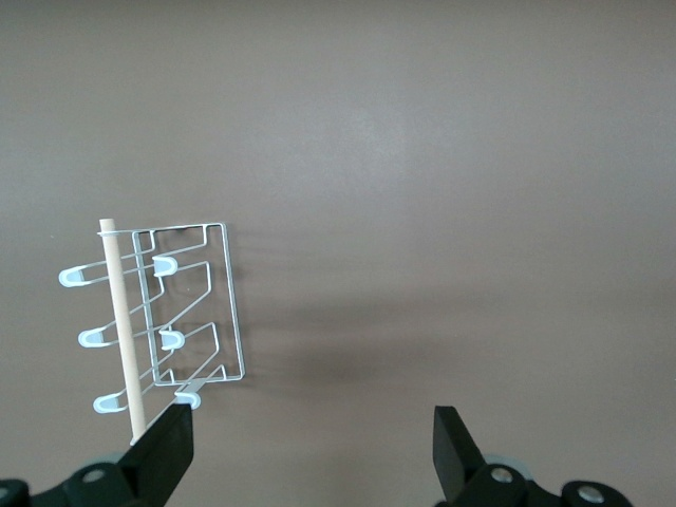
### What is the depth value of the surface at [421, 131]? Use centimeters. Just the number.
54.2

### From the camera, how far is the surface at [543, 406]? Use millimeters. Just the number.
579

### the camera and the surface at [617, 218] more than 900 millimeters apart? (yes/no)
no

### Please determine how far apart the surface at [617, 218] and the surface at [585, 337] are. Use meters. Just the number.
0.168

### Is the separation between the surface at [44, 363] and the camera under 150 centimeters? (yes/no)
yes

